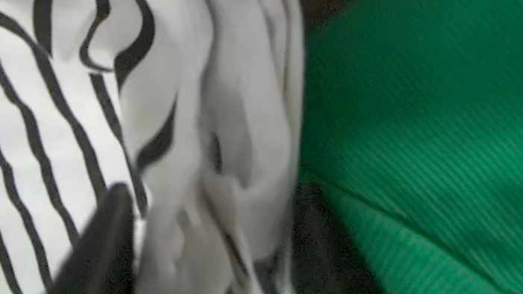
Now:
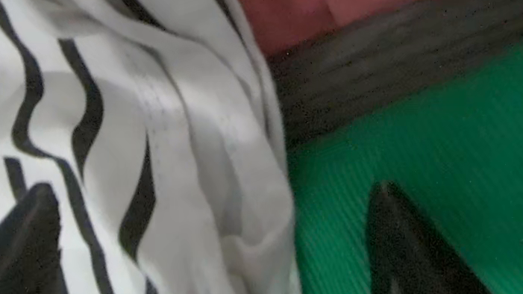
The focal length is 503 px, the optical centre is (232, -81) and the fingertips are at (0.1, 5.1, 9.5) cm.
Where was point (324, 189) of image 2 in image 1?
[336, 57]
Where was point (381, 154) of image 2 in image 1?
[385, 22]
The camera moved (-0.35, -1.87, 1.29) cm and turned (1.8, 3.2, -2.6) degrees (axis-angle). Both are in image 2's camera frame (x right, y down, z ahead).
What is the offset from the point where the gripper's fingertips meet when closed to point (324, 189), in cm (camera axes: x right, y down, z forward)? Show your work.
Match in image 1: (336, 57)
Lens distortion: small
With the camera's turn undone = (336, 57) rotated by (-1.8, -3.2, 2.6) degrees = (301, 77)
Parallax in y = 77 - 189 = -112 px
Pixels from centre = 77 - (-81) = 158 px
Depth = (focal length · move down - pixels from centre · move ahead) / parallax = (503 · (-1.87) - 158 · 1.29) / (-112) = (-940.61 - 203.82) / (-112) = -1144.43 / (-112) = 10.2 cm
Right of the camera ≈ 1.9 cm
Down from the camera ≈ 5.1 cm
Offset = (right, down, depth) - fingertips = (1.9, 5.1, 10.2) - (0.1, 5.1, 9.5) = (1.8, 0.0, 0.7) cm
If I closed now, would that point be between the fingertips? maybe
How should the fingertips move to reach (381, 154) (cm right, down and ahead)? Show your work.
Match in image 1: (385, 22)
Lens distortion: small
With the camera's turn undone = (385, 22) rotated by (-1.8, -3.2, 2.6) degrees = (351, 43)
Parallax in y = 43 - 154 = -111 px
Pixels from centre = 43 - (-81) = 124 px
Depth = (focal length · move down - pixels from centre · move ahead) / parallax = (503 · (-1.87) - 124 · 1.29) / (-111) = (-940.61 - 159.96) / (-111) = -1100.57 / (-111) = 9.9 cm
Right of the camera ≈ 3.0 cm
Down from the camera ≈ 4.3 cm
Offset = (right, down, depth) - fingertips = (3.0, 4.3, 9.9) - (0.1, 5.1, 9.5) = (2.9, -0.8, 0.4) cm
If I closed now, would that point be between the fingertips? maybe
